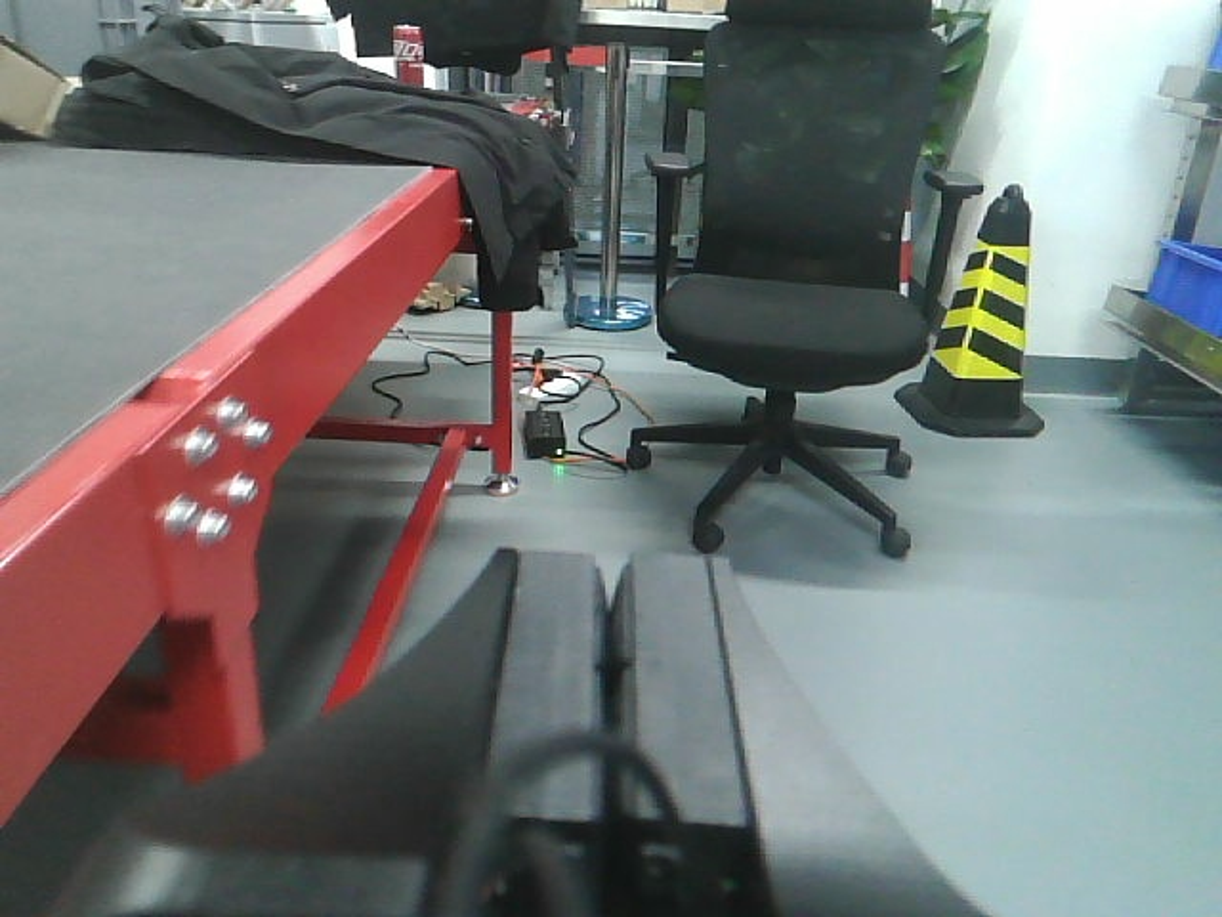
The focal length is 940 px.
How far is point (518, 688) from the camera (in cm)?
8.8
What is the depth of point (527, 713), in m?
0.085
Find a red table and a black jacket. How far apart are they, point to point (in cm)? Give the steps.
Red table: pixel (270, 362), depth ≈ 63.3 cm
Black jacket: pixel (342, 106), depth ≈ 132.8 cm
Gap across the image ≈ 41.6 cm
Depth gap = 132.8 − 63.3 = 69.5 cm
Distance = √(gap across the image² + depth gap²) = √(41.6² + 69.5²) = 81.0 cm
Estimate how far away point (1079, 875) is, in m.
1.184
